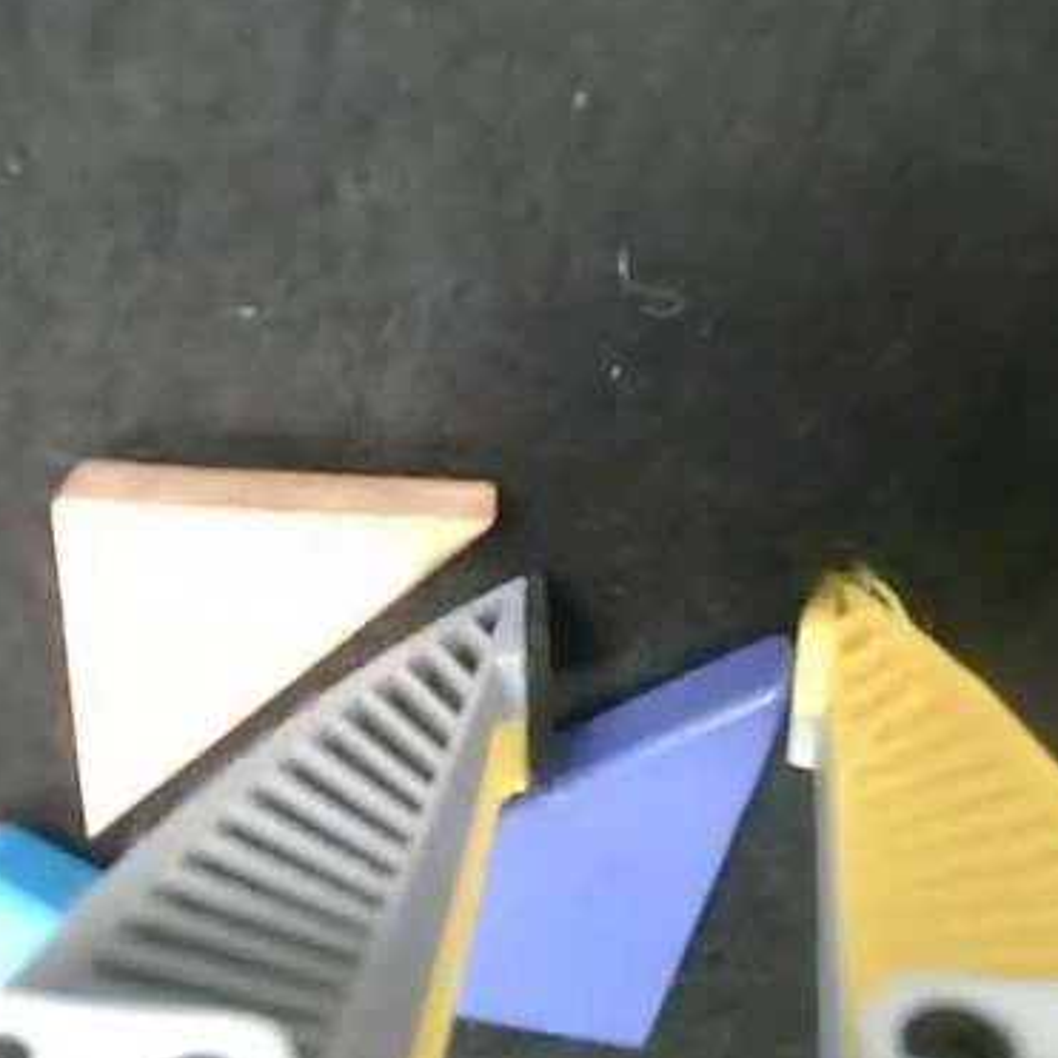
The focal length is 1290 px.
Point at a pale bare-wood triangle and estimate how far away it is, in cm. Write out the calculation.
Pixel: (198, 594)
Edge pixels: (139, 463), (302, 672)
Size in the image = √((302 - 139)² + (672 - 463)²) = 265 px
Real size ≈ 2.1 cm
Depth = focal length · real size / size in the image = 1290 · 2.1 / 265 = 10.2 cm
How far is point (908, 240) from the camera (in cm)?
9.6
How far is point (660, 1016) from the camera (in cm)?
13.5
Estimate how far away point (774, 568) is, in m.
0.110
